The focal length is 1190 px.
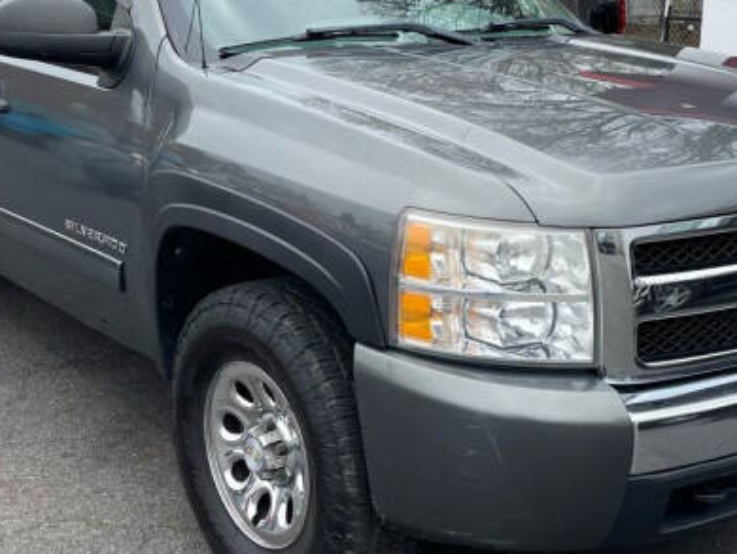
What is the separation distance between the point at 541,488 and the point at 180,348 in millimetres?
1201

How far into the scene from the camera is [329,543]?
2.86 meters

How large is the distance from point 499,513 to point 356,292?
22.2 inches

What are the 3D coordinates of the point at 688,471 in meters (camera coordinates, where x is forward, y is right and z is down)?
(2.54, 0.68, 0.41)

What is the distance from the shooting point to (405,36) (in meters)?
3.69

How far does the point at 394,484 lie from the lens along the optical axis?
2626 millimetres

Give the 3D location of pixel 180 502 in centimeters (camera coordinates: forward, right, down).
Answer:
(384, -60, 72)

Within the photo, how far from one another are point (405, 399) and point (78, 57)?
1536 mm

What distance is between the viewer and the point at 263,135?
2.97m

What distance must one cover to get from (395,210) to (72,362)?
2.89 metres

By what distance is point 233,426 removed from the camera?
331 centimetres

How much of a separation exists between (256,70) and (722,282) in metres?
1.37

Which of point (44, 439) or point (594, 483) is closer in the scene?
point (594, 483)

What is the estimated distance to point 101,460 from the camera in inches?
163

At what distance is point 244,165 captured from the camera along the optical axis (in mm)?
2982

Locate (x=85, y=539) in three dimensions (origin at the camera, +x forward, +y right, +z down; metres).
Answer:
(3.58, -0.84, 0.78)

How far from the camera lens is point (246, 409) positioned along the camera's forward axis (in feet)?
10.4

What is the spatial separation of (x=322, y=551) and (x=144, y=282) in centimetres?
100

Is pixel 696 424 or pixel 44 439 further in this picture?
pixel 44 439

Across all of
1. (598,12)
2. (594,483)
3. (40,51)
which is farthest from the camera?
(598,12)

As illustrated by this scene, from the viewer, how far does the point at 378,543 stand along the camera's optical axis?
2.85 m

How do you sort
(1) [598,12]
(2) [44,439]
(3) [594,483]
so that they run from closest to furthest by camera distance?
(3) [594,483], (2) [44,439], (1) [598,12]
